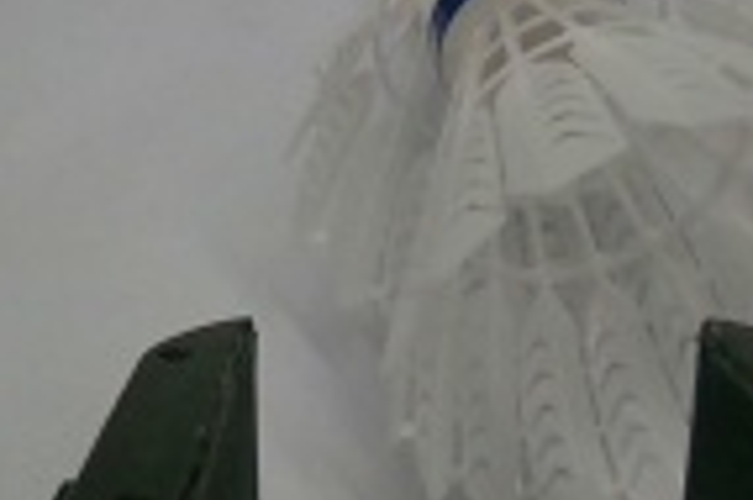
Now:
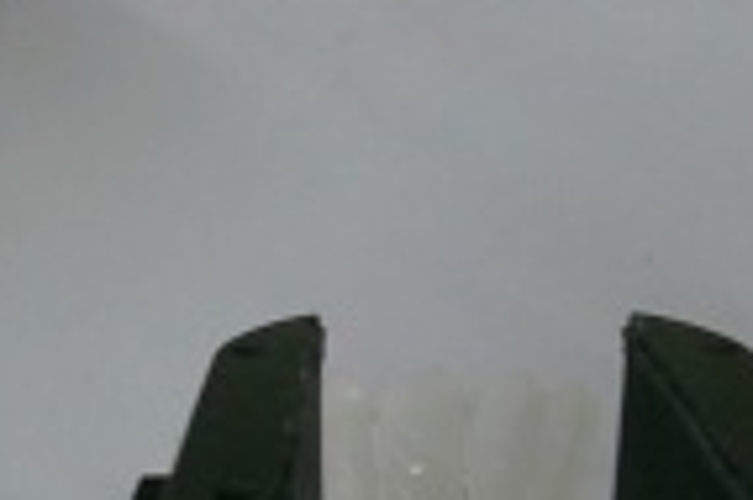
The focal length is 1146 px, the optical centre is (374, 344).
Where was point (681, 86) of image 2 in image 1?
out of view
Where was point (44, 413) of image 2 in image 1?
out of view
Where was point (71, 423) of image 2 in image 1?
out of view
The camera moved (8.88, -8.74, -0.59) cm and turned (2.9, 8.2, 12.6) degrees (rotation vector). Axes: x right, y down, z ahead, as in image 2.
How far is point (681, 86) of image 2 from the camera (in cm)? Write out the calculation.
In image 1: out of view, so can't triangulate
Depth ≈ 25.1 cm
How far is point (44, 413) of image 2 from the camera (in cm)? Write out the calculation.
In image 1: out of view, so can't triangulate
Depth ≈ 21.0 cm
